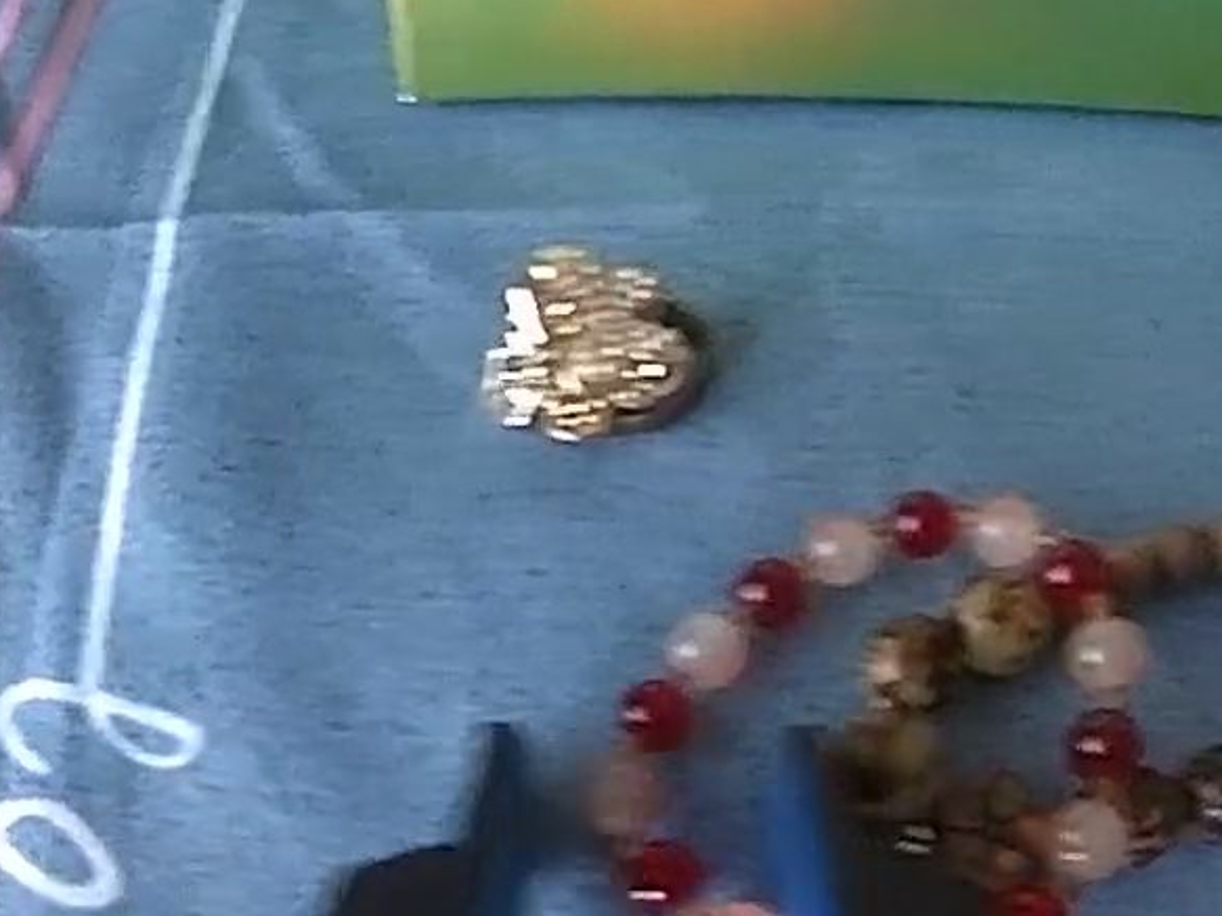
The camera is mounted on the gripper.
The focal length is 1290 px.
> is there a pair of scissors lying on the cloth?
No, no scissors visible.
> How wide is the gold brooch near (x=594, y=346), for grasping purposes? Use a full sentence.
The gold brooch near (x=594, y=346) has a width of 26 millimetres.
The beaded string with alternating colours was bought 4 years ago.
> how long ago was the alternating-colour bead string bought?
4 years ago
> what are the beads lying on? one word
Cloth
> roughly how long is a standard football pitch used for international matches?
An international football pitch is about 100 to 110 metres long.
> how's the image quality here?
The image is fairly soft and blurry, especially toward the bottom near the gripper.
